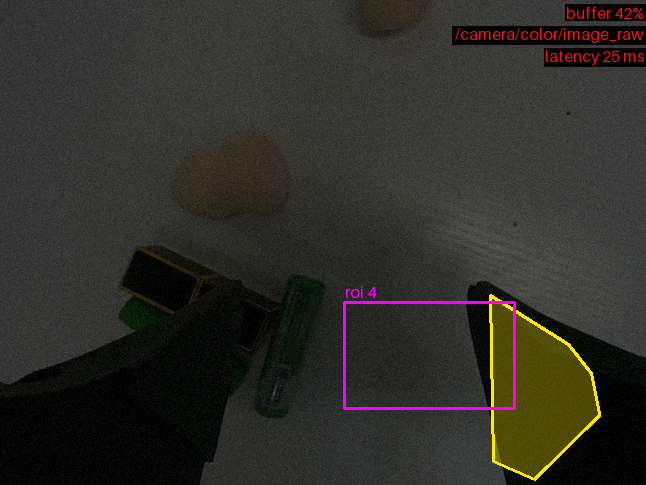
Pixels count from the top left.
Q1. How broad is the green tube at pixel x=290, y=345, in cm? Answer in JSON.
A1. {"value_cm": 1.7}

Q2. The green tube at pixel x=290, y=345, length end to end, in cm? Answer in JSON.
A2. {"value_cm": 6.8}

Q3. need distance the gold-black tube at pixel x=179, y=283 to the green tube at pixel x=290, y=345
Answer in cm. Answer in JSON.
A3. {"value_cm": 6.0}

